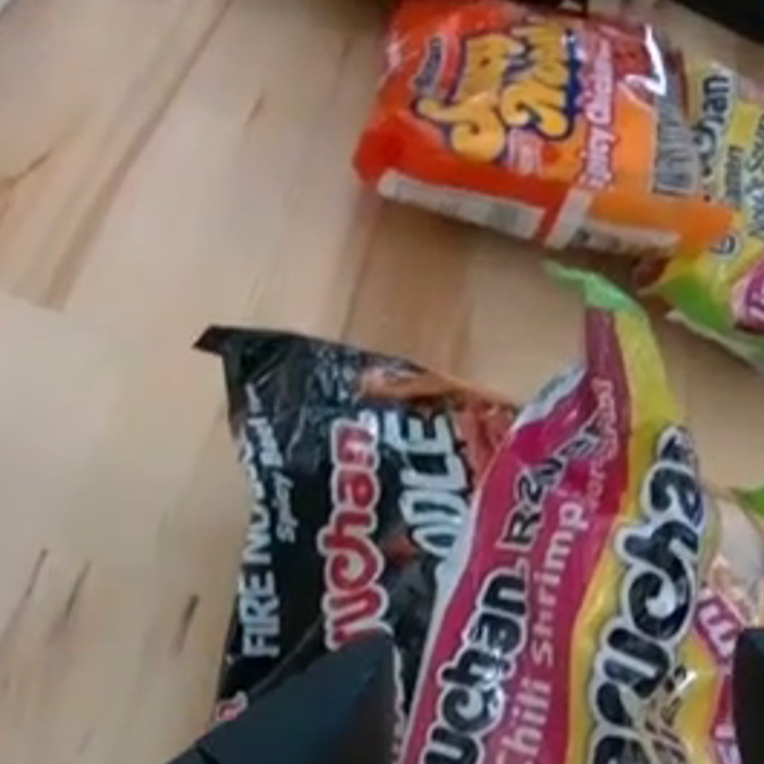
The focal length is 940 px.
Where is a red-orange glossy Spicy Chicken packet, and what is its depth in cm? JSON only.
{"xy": [529, 139], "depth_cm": 30.3}
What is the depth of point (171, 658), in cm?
22.5
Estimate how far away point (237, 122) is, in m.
0.325
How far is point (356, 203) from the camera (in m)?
0.326
